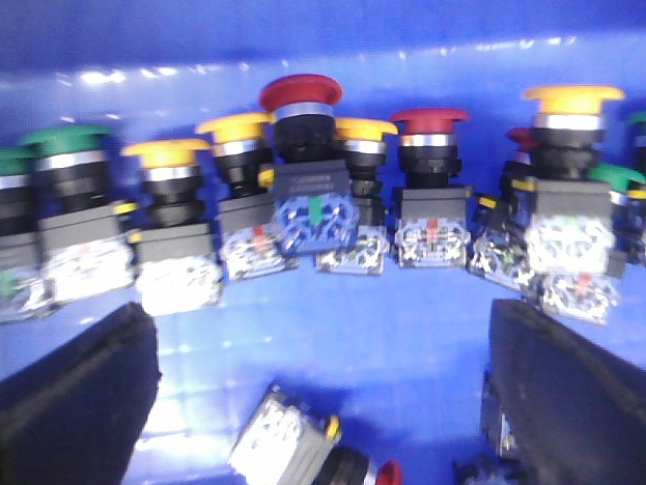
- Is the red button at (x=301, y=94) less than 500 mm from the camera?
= yes
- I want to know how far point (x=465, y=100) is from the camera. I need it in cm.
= 27.3
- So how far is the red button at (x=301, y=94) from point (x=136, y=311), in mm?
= 148
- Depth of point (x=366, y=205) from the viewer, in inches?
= 9.6
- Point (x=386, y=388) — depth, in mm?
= 276
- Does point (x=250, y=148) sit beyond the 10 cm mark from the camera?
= yes
